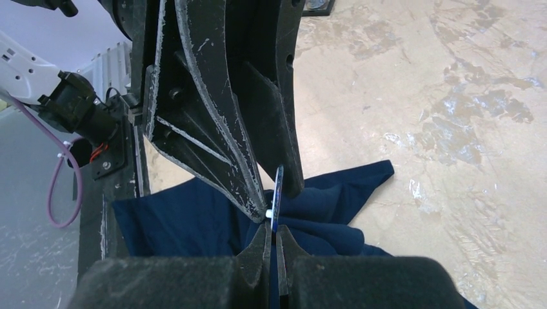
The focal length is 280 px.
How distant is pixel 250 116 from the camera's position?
0.546 ft

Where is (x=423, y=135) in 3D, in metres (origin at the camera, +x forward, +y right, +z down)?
(0.369, 0.192, -0.030)

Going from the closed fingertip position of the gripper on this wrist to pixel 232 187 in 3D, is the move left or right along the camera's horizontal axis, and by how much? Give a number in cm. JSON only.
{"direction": "left", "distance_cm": 2.3}

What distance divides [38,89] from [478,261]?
2.011 feet

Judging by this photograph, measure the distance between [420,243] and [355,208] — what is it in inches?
3.17

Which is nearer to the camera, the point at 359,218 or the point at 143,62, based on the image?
the point at 143,62

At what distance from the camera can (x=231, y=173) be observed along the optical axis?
0.500ft

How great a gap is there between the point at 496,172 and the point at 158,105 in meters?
0.365

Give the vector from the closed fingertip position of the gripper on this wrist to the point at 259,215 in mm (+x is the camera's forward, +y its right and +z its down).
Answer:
(7, -8, -5)

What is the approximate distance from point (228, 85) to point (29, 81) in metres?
0.438

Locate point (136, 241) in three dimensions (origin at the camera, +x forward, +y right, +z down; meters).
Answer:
(0.404, -0.207, 0.121)

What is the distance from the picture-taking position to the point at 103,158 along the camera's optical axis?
52.3cm

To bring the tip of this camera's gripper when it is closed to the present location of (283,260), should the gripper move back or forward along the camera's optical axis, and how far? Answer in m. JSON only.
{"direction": "back", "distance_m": 0.058}

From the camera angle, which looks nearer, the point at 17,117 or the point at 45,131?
the point at 45,131

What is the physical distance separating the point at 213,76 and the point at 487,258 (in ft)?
1.079

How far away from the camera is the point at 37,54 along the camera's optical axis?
2.193 feet

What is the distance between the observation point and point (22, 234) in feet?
1.646

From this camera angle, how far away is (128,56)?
2.251ft

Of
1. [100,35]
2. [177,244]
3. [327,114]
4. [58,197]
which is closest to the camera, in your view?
[177,244]

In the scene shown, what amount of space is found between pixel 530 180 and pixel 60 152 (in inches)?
30.91

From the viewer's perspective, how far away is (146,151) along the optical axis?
1.685 ft

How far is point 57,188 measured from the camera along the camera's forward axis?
530 millimetres

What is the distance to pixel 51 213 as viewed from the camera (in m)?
0.504

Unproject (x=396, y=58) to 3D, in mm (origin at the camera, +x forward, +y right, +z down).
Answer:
(440, 186, -158)

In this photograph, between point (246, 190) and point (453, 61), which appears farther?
point (453, 61)

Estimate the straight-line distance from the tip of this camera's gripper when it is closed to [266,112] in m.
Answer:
0.063

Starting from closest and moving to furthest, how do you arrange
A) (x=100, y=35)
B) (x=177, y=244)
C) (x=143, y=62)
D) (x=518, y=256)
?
1. (x=143, y=62)
2. (x=518, y=256)
3. (x=177, y=244)
4. (x=100, y=35)
